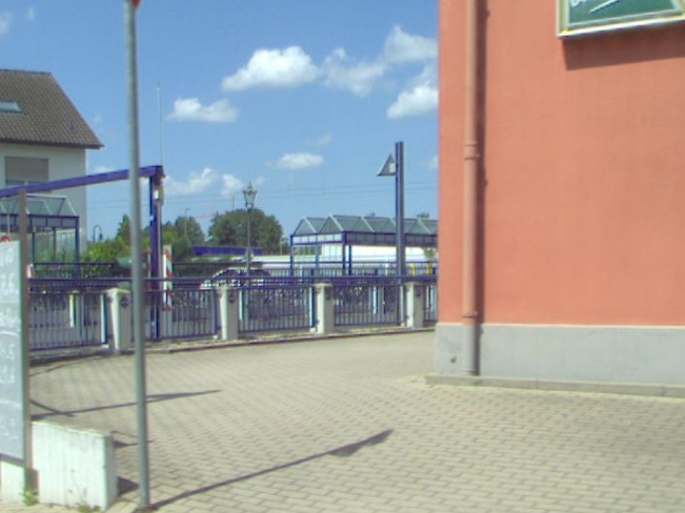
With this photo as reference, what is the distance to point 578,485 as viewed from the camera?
596 cm

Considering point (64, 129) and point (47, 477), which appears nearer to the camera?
point (47, 477)

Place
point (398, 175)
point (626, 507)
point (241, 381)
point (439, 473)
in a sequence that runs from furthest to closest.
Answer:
point (398, 175) > point (241, 381) > point (439, 473) > point (626, 507)

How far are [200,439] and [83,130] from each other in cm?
3902

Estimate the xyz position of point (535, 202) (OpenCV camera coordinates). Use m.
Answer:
(1.62, -0.42, 8.95)

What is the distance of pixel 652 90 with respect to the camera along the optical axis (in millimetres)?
8525

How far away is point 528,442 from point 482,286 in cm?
236

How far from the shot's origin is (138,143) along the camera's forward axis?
5.83 metres

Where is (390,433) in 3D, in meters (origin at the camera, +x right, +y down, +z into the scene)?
(0.34, 1.23, 7.42)

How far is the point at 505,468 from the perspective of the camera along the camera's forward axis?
6422 mm

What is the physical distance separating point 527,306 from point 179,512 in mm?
4169

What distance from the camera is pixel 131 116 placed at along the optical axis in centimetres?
574

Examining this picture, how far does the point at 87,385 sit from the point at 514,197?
4.87 metres

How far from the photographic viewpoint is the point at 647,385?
839cm

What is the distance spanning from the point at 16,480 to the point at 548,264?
15.4 feet

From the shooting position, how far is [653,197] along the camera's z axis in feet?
27.9

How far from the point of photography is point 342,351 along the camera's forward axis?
1469 cm

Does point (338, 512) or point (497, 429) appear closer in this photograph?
point (338, 512)

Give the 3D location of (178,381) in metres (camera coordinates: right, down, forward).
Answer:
(-1.78, 1.30, 10.98)

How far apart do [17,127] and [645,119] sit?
1494 inches

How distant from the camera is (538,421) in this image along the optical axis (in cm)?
753

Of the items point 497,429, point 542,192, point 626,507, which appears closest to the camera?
point 626,507
